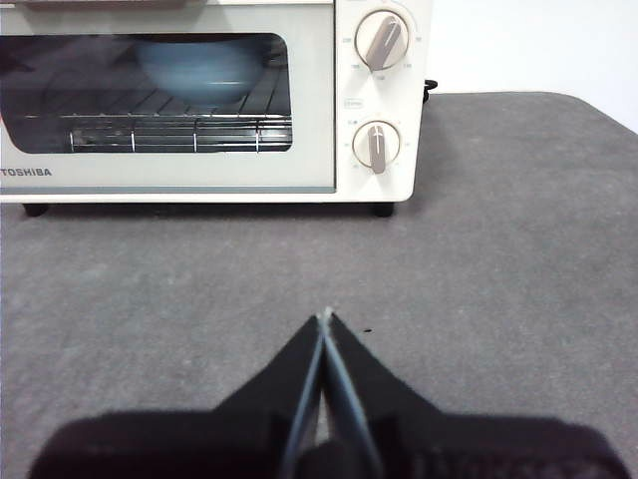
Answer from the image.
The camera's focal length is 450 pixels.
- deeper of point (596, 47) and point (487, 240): point (596, 47)
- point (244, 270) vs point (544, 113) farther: point (544, 113)
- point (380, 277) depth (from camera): 334 mm
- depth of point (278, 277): 333 mm
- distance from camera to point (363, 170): 358 mm
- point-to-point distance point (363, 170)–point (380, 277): 88 mm
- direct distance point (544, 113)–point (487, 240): 372 mm
